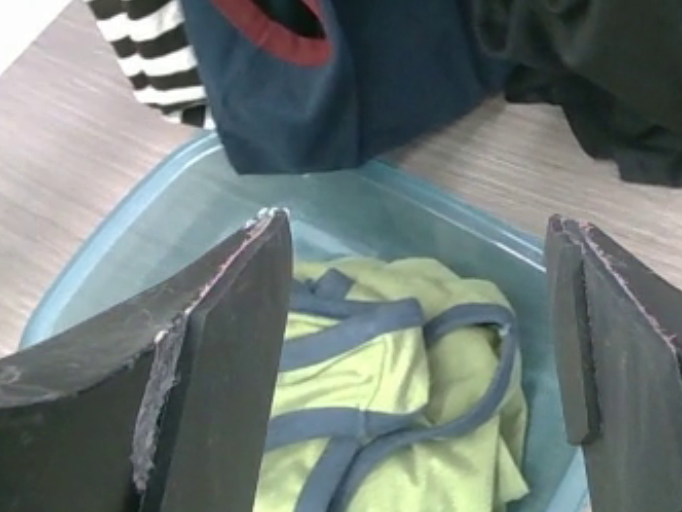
Robot, how far are your fingertips from the green garment at pixel x=393, y=441, in mm? Number only.
=> 314
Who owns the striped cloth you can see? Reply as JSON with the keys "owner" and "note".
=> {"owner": null, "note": "I can't tell who owns the striped cloth from a photo."}
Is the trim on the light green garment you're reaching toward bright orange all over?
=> No, the trim on the light green garment is greyish blue, not orange.
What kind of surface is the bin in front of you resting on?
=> A greyish, wood-look surface
